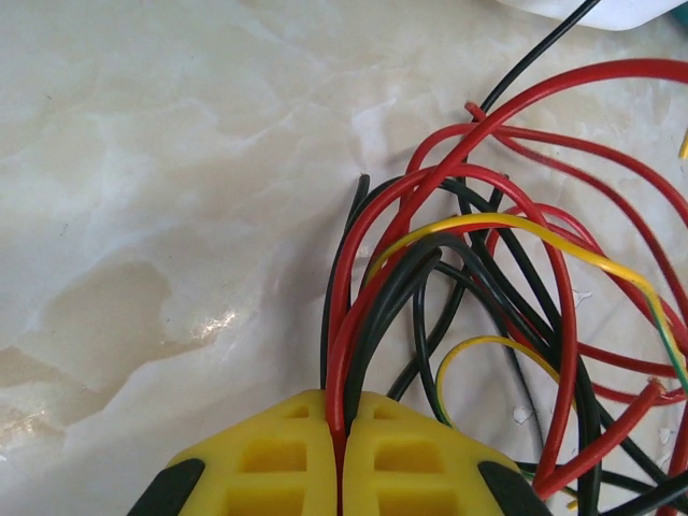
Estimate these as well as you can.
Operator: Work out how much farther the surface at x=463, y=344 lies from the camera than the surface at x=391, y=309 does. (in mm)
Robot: 51 mm
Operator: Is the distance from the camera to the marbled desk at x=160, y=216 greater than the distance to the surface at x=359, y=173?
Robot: No
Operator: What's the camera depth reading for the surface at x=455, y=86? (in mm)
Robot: 152 mm
